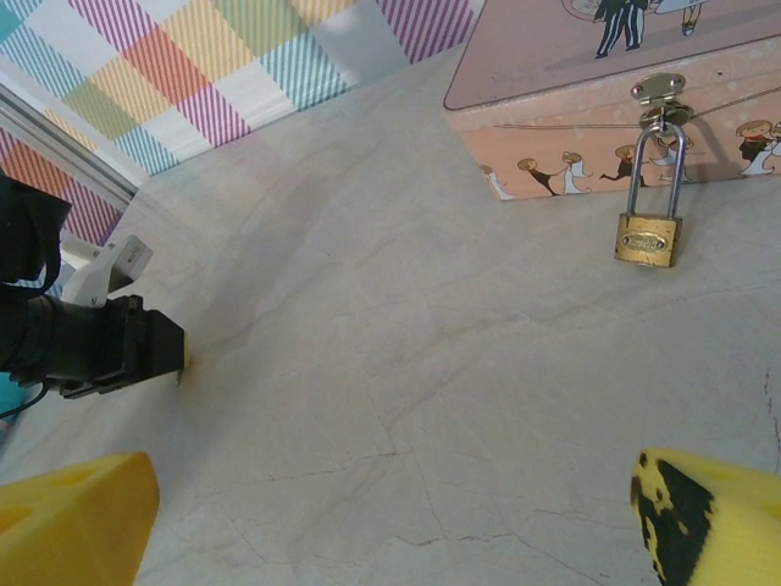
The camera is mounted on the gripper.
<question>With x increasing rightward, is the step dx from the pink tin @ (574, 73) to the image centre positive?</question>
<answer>no</answer>
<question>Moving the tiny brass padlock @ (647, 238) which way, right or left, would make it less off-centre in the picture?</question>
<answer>left</answer>
